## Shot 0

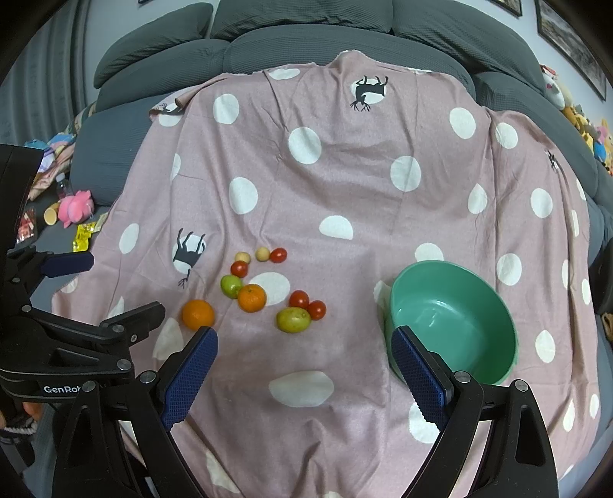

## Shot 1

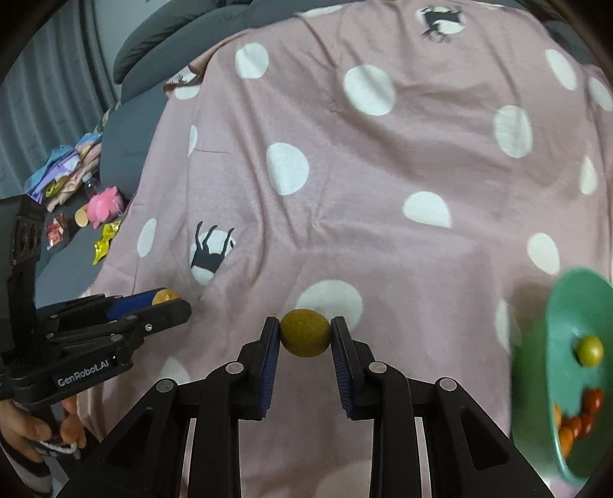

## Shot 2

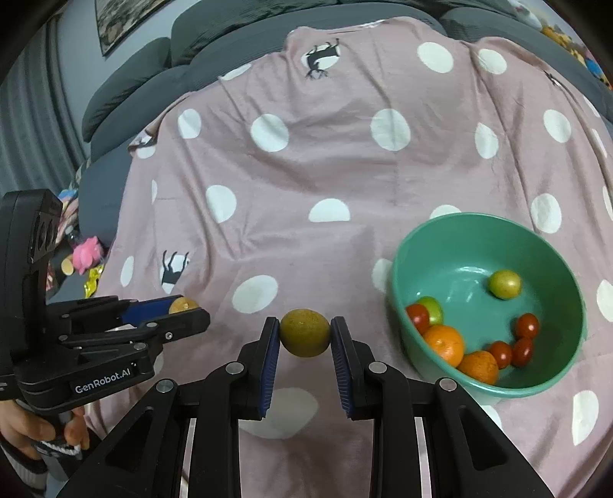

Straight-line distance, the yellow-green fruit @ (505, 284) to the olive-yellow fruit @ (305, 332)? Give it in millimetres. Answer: about 240 mm
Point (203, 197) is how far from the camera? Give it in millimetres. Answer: about 398 mm
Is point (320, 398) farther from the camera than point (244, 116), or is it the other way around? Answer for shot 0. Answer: point (244, 116)
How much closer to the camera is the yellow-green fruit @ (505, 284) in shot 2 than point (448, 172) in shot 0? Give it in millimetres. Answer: 197 mm
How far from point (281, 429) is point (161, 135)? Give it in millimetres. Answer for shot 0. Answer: about 621 mm
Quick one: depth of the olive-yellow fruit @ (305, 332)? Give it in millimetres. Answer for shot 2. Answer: about 110 mm
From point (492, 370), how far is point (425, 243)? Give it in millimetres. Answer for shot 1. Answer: about 158 mm
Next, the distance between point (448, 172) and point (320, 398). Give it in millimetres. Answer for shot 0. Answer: about 461 mm
